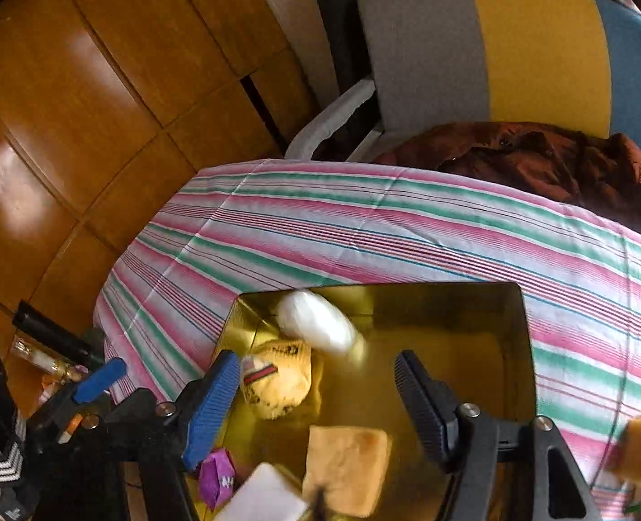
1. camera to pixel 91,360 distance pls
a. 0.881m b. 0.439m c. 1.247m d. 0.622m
b. 0.439m
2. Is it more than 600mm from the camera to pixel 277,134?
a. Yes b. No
a. Yes
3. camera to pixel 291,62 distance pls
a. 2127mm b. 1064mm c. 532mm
b. 1064mm
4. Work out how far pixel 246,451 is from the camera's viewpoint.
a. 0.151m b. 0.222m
b. 0.222m
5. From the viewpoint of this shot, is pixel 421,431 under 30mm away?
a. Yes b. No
b. No
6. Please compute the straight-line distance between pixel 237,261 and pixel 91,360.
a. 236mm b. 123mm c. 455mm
c. 455mm
